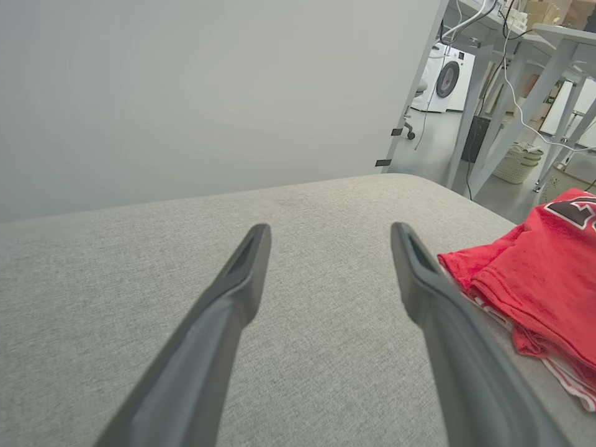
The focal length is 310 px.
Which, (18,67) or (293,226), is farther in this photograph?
(18,67)

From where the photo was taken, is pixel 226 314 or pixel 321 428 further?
pixel 321 428

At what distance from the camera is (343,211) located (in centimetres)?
39.7

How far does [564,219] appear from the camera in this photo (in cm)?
30.7

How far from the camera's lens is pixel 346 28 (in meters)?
0.589

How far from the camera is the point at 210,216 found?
0.338 m

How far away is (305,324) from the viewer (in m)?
0.227

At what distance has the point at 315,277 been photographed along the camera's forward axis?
27.2 cm

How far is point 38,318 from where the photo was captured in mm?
197

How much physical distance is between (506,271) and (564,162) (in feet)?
4.464

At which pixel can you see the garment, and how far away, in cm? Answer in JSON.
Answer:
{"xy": [560, 279], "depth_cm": 28.0}

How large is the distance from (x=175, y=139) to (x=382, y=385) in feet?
1.665

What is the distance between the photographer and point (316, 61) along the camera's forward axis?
595mm

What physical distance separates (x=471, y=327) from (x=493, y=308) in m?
0.259

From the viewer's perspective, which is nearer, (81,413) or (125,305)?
(81,413)

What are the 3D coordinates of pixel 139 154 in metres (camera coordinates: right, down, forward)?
(-0.268, -0.118, 0.526)

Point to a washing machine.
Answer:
(448, 77)

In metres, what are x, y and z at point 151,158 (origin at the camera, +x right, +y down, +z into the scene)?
(-0.255, -0.115, 0.538)

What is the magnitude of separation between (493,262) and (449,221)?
0.482 ft
